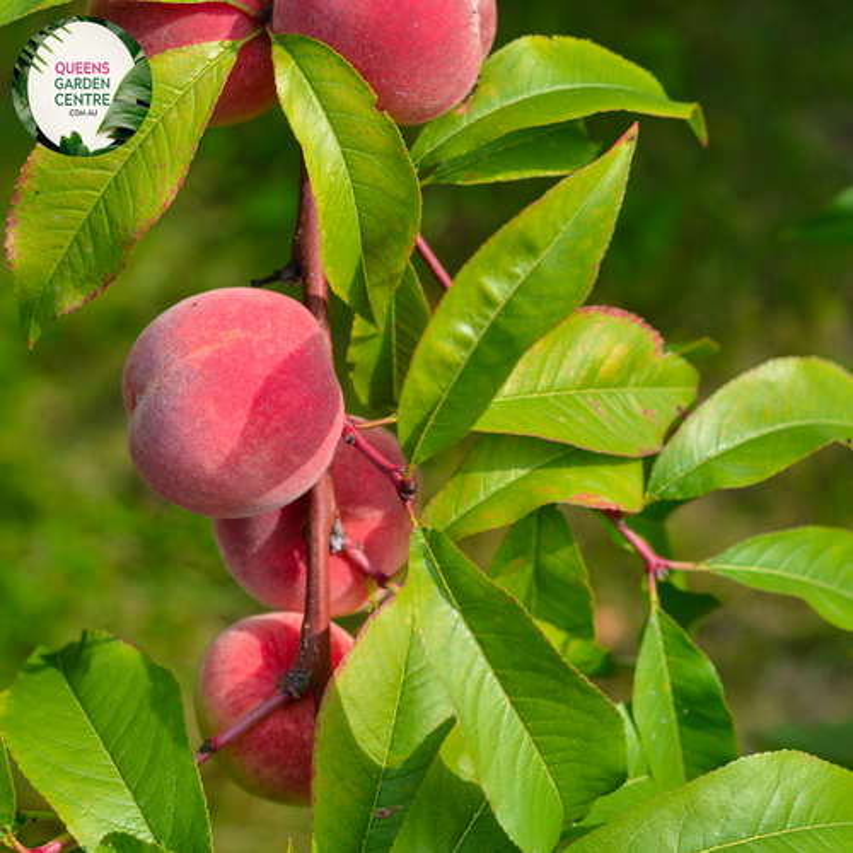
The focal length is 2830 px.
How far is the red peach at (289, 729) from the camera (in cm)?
84.7
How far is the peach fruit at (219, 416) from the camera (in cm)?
78.4
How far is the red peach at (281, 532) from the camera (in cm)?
85.9
